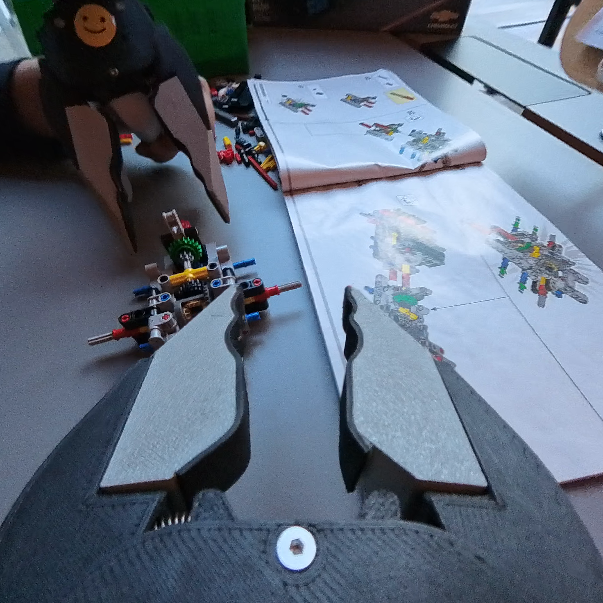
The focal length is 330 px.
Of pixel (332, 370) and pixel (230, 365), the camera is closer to pixel (230, 365).
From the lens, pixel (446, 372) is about 9cm away.
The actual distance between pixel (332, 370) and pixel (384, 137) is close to 27cm.
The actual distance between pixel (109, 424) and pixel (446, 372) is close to 8cm.
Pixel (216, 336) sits 10cm from the camera.
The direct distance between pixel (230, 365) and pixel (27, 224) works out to 31cm.
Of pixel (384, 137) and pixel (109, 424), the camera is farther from pixel (384, 137).
